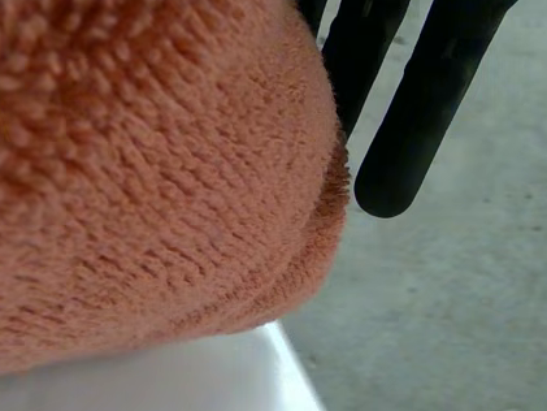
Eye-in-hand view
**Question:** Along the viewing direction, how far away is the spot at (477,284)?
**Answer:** I'd say 58.6 centimeters.

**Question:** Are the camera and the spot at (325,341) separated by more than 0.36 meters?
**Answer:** yes

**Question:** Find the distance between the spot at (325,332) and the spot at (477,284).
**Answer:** ~17.8 centimeters

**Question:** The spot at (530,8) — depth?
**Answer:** Its depth is about 51.8 centimeters.

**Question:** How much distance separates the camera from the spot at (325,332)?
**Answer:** Around 55.8 centimeters.

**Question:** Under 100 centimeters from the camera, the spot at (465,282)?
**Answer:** yes

